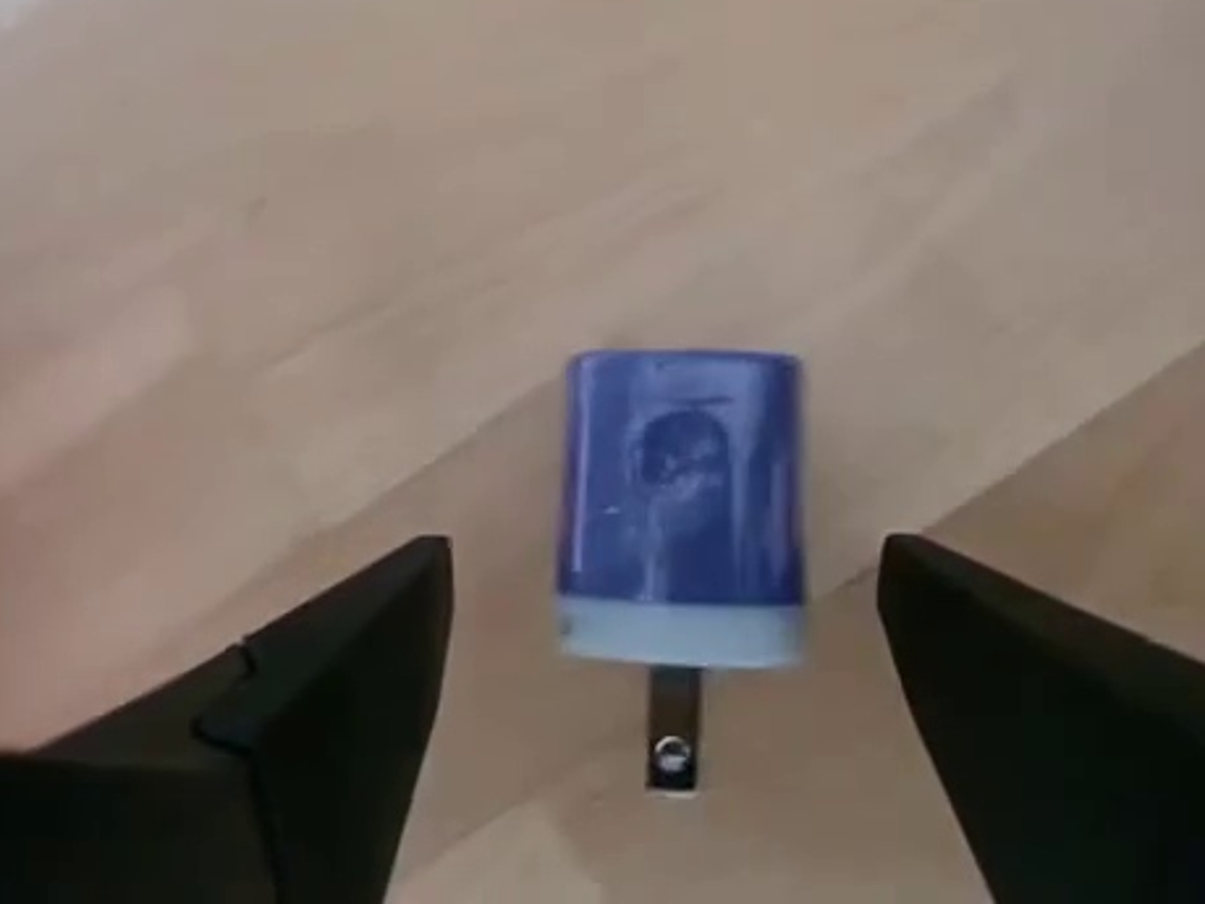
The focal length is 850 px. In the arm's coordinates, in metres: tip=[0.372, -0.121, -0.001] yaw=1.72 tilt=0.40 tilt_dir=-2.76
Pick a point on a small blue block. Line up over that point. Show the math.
Small blue block: pixel (682, 509)
Where the gripper would land: (681, 570)
Error right in the image ≈ -0.001 m
Error up in the image ≈ 0.009 m
Image right, in the arm's axes = (cos(yaw), sin(yaw)) = (cos(1.72), sin(1.72)) = (-0.149, 0.989)
Image up, in the arm's axes = (-sin(yaw), cos(yaw)) = (-0.989, -0.149)
Move = error right × image right + error up × image up = -0.001 × (-0.149, 0.989) + 0.009 × (-0.989, -0.149) = (-0.009, -0.002) m
Goal = tip + move = (0.372, -0.121) + (-0.009, -0.002) = (0.363, -0.123) m
Distance to move = √((-0.009)² + (-0.002)²) = 0.009 m
Lined up to begin with (within 0.02 m)? 0.009 < 0.02, so yes
